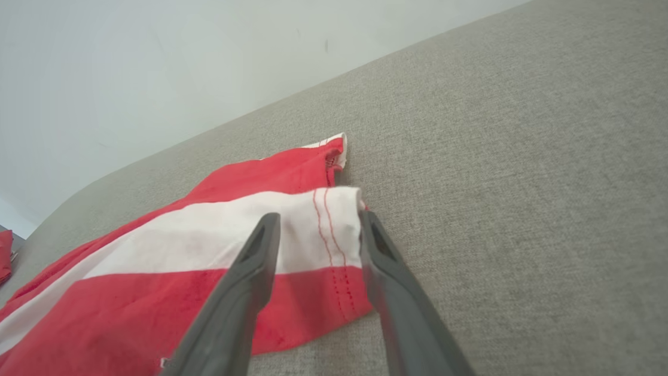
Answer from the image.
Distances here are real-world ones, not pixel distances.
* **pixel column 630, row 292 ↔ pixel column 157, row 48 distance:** 70.0 cm
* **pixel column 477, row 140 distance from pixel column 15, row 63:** 89.9 cm
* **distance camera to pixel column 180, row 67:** 57.8 cm
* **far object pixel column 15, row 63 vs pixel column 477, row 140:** pixel column 15, row 63
